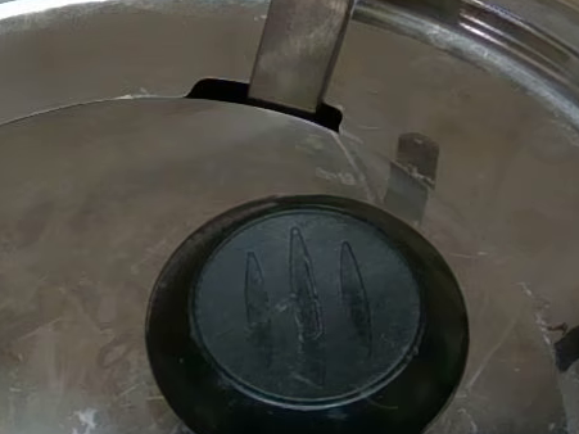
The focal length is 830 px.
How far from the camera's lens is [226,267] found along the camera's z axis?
0.375 ft

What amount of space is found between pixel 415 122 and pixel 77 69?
0.069 m

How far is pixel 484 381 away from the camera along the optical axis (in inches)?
5.20

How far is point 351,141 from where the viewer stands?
0.162 meters

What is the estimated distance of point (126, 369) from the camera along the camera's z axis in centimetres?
12.2

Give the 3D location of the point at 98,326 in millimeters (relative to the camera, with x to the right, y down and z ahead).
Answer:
(-30, 17, 126)

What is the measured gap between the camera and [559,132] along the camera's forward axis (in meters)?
0.164

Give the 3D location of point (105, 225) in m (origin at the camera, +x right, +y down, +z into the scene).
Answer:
(-0.031, 0.002, 0.138)

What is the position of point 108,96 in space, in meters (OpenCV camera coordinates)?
(-0.036, -0.023, 0.165)

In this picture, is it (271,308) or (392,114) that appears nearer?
(271,308)

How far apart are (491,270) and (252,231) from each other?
49 mm

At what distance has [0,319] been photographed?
0.127 metres

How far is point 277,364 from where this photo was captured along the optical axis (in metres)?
0.107

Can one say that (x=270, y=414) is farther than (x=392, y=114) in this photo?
No

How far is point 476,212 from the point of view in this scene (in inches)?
6.04

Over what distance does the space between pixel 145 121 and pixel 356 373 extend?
7.3 centimetres

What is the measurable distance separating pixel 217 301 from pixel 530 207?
7.0cm

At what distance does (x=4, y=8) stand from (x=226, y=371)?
0.114 meters

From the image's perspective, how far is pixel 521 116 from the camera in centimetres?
16.7

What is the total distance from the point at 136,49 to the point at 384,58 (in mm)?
51
